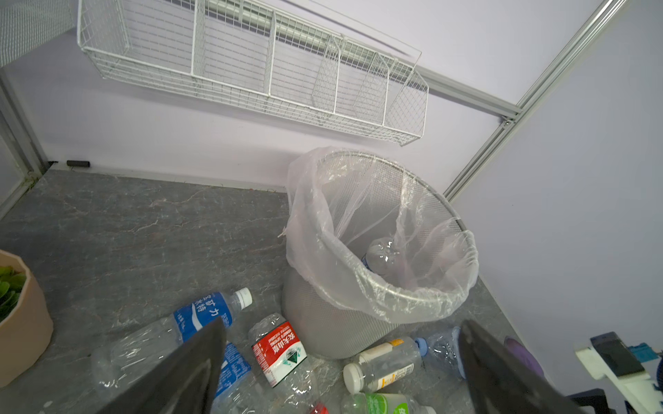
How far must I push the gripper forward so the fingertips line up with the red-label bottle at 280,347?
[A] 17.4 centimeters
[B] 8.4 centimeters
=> A
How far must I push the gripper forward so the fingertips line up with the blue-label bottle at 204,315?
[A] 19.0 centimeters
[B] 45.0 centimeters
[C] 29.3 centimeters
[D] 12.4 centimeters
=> A
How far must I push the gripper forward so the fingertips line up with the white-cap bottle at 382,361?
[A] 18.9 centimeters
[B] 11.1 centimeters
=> A
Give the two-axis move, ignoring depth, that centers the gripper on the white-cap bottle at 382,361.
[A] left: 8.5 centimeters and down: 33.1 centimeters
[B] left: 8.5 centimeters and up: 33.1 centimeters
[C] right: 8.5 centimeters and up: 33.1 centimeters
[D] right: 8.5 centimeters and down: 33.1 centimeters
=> D
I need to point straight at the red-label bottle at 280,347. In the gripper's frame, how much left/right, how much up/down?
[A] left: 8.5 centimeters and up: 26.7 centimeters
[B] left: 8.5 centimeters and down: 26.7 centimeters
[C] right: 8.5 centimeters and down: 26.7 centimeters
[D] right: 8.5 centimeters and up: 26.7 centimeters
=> B
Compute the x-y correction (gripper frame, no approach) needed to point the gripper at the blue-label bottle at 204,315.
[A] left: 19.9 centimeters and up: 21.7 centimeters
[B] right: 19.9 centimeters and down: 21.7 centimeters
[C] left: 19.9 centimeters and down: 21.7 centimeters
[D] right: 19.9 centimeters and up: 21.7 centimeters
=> C
